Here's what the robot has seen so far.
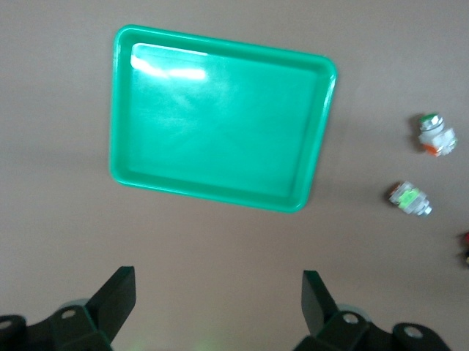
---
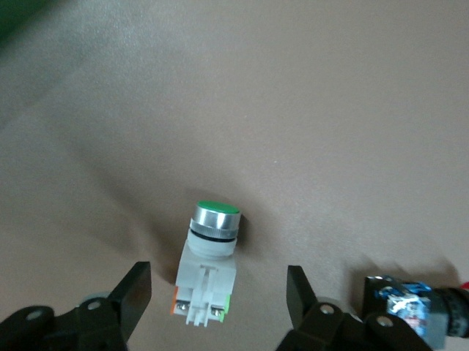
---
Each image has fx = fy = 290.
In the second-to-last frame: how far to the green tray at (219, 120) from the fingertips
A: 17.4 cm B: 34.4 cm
B
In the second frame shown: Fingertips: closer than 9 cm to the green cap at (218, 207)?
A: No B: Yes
B
